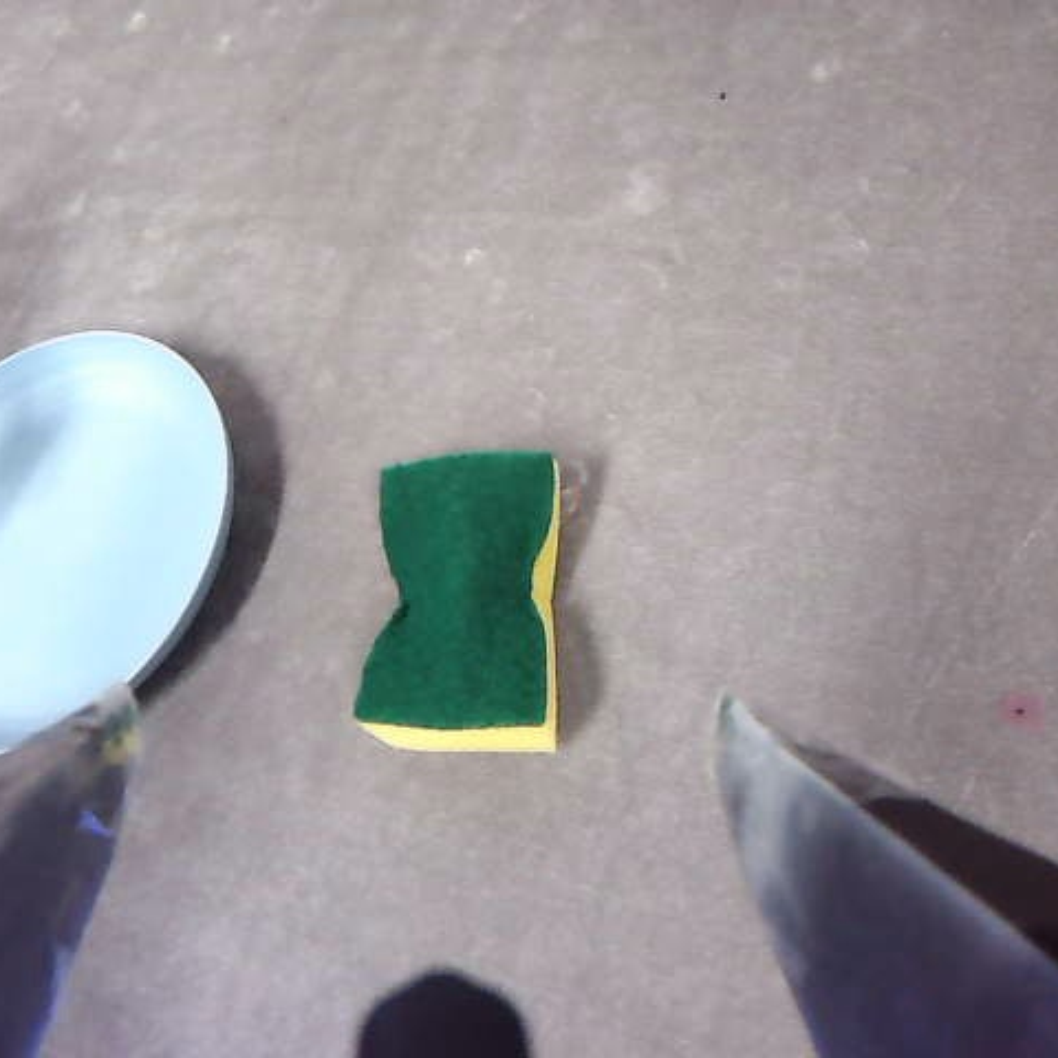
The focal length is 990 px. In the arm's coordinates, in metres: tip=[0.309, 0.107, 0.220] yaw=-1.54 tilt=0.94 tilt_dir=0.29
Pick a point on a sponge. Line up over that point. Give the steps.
Sponge: at (461, 666)
Going straight down, the gripper lands at: (642, 937)
Error right in the picture ~ -0.045 m
Error up in the picture ~ 0.078 m
Picture right, in the arm's axes = (cos(yaw), sin(yaw)) = (cos(-1.54), sin(-1.54)) = (0.031, -1.000)
Picture up, in the arm's axes = (-sin(yaw), cos(yaw)) = (1.000, 0.031)
Move = error right * picture right + error up * picture up = -0.045 * (0.031, -1.000) + 0.078 * (1.000, 0.031) = (0.077, 0.047) m
New position = tip + move = (0.309, 0.107) + (0.077, 0.047) = (0.386, 0.154) m
Length of the move = sqrt(0.077**2 + 0.047**2) = 0.090 m
Lined up before the move (within 0.02 m)? 0.090 >= 0.02, so no
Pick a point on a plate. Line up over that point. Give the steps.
Plate: at (54, 571)
Going straight down, the gripper lands at: (642, 937)
Error right in the picture ~ -0.242 m
Error up in the picture ~ 0.159 m
Picture right, in the arm's axes = (cos(yaw), sin(yaw)) = (cos(-1.54), sin(-1.54)) = (0.031, -1.000)
Picture up, in the arm's axes = (-sin(yaw), cos(yaw)) = (1.000, 0.031)
Move = error right * picture right + error up * picture up = -0.242 * (0.031, -1.000) + 0.159 * (1.000, 0.031) = (0.151, 0.247) m
New position = tip + move = (0.309, 0.107) + (0.151, 0.247) = (0.460, 0.354) m
Length of the move = sqrt(0.151**2 + 0.247**2) = 0.289 m
Lined up before the move (within 0.02 m)? 0.289 >= 0.02, so no
